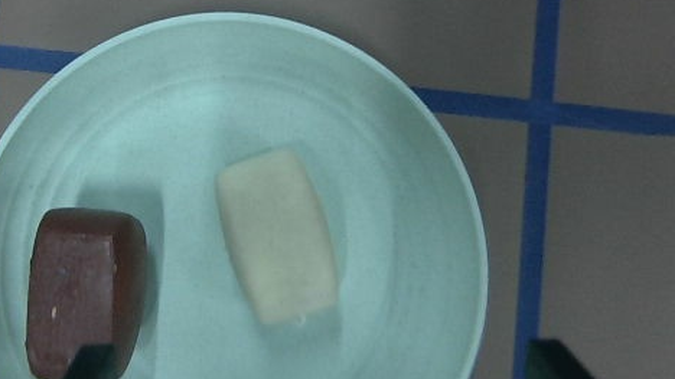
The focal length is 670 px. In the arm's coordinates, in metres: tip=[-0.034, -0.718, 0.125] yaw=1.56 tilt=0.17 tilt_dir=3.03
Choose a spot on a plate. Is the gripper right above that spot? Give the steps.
Plate: at (183, 95)
Where the gripper would land: (291, 284)
Error right in the picture ≈ -0.043 m
Error up in the picture ≈ 0.076 m
Picture right, in the arm's axes = (cos(yaw), sin(yaw)) = (cos(1.56), sin(1.56)) = (0.011, 1.000)
Picture up, in the arm's axes = (-sin(yaw), cos(yaw)) = (-1.000, 0.011)
Move = error right · picture right + error up · picture up = -0.043 · (0.011, 1.000) + 0.076 · (-1.000, 0.011) = (-0.076, -0.042) m
Target = tip + move = (-0.034, -0.718) + (-0.076, -0.042) = (-0.110, -0.760) m
Length of the move = √((-0.076)² + (-0.042)²) = 0.087 m
Lined up (within 0.02 m)? 0.087 ≥ 0.02, so no
